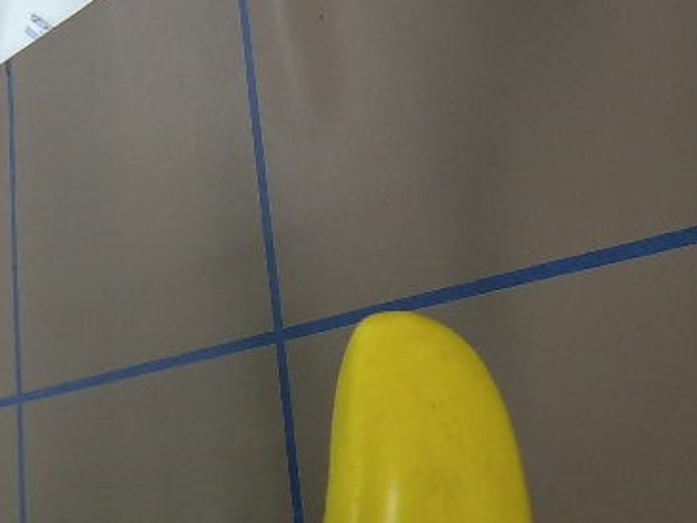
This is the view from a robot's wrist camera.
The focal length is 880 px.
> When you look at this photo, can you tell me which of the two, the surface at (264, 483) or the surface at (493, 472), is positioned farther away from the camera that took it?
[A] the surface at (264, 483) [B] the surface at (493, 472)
A
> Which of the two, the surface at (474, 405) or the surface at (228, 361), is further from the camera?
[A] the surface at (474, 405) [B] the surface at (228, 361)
B
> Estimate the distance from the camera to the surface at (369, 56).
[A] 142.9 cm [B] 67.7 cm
B
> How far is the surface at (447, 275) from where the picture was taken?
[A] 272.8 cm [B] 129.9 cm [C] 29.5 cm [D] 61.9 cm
D
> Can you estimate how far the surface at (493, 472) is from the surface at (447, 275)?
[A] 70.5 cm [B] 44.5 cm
B
